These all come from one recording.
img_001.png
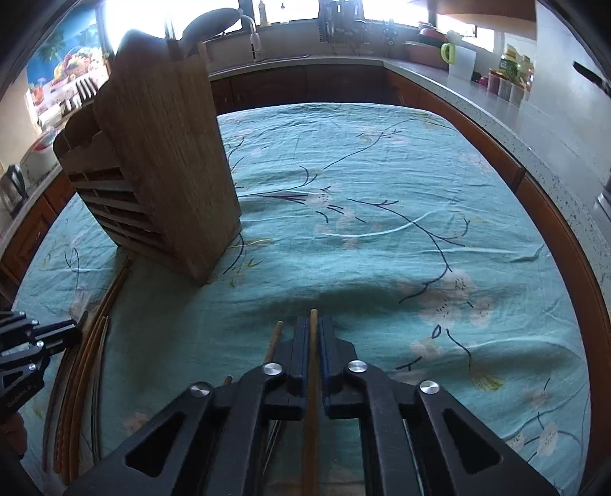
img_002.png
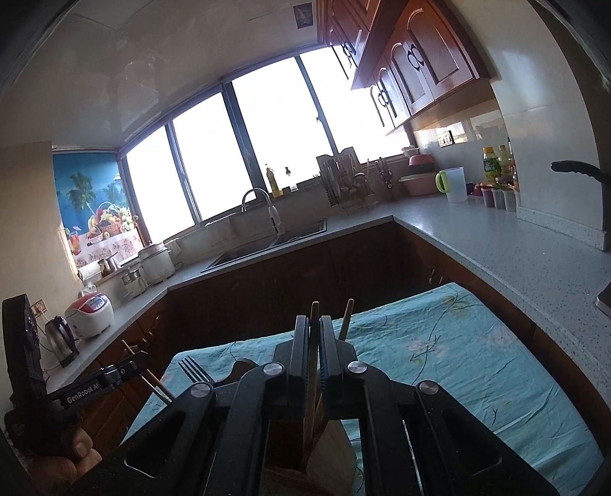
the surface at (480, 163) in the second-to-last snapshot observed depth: 22.3 cm
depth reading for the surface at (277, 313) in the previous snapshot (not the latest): 13.0 cm
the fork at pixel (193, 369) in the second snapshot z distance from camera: 48.0 cm
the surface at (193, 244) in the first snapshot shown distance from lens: 12.9 cm
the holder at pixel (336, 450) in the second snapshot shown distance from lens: 15.3 cm
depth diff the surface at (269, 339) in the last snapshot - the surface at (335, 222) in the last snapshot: -81.1 cm
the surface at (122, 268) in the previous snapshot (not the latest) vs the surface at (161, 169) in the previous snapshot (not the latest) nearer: the surface at (161, 169) in the previous snapshot (not the latest)
